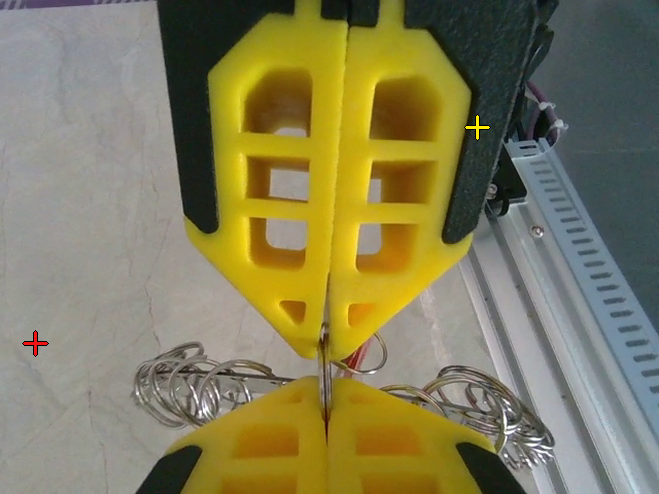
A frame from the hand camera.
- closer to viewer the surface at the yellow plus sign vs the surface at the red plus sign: The surface at the yellow plus sign.
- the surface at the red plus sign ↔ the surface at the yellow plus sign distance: 33.5 centimeters.
